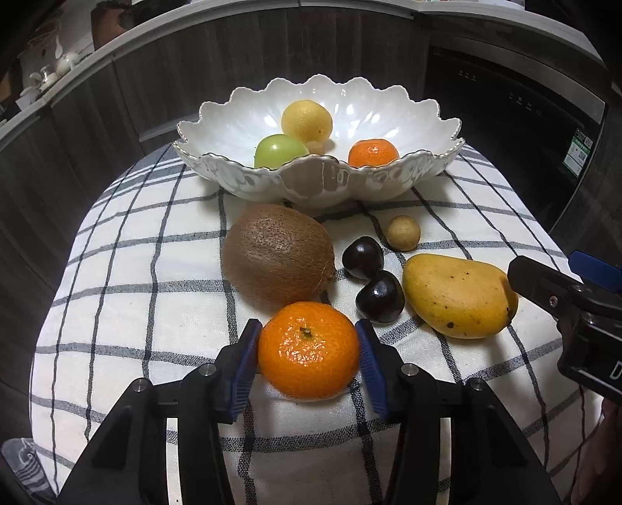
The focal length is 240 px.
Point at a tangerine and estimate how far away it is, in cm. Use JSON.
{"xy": [307, 353], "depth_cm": 8.9}
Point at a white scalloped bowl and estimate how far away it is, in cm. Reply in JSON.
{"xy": [228, 132], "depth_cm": 24.6}
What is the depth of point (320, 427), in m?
0.098
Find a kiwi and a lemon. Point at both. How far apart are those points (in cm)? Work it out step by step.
Kiwi: at (277, 253), depth ~ 11.2 cm
Lemon: at (305, 120), depth ~ 20.7 cm
Gap across the image ~ 13.9 cm
Depth gap = 20.7 - 11.2 = 9.5 cm
Distance = sqrt(gap across the image**2 + depth gap**2) = sqrt(13.9**2 + 9.5**2) = 16.8 cm
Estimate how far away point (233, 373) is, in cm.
7.3
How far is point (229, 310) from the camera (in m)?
0.141
